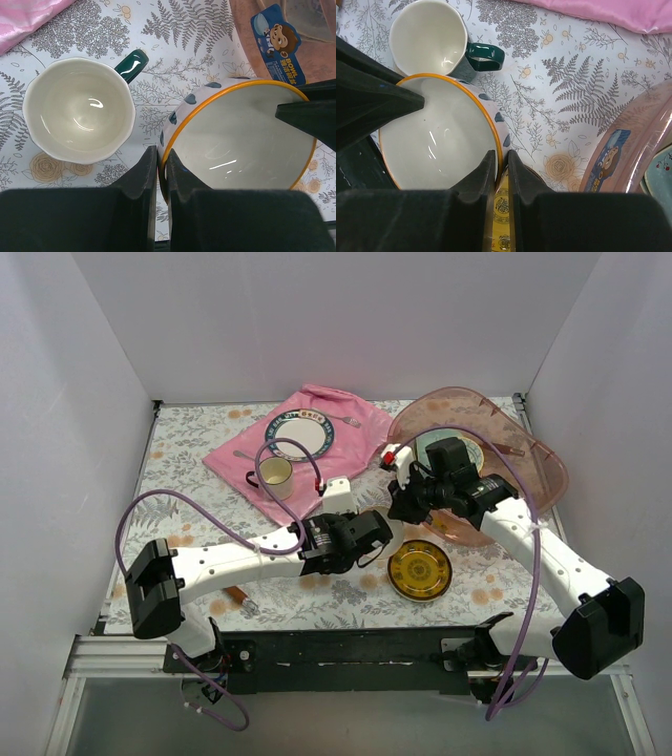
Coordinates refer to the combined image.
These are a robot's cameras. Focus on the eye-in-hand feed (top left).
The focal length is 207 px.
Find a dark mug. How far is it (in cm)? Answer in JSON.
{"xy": [78, 110], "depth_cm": 25.3}
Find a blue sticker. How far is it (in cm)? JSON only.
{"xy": [275, 36], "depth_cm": 23.9}
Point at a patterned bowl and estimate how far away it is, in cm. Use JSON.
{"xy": [241, 136], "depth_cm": 16.7}
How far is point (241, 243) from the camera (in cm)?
2.9
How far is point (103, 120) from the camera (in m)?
0.26
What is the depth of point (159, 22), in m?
0.28
